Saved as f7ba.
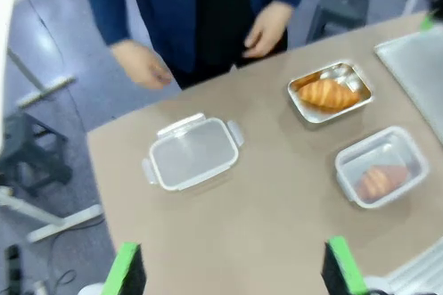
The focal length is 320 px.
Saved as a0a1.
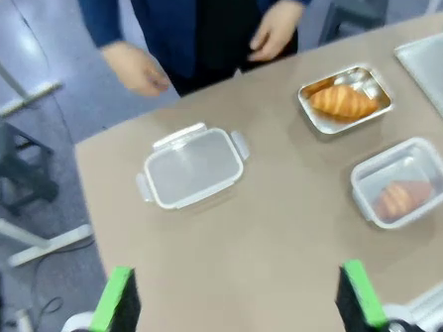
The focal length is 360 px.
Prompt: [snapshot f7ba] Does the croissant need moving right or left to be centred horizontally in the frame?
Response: Left.

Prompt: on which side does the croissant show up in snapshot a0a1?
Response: Right.

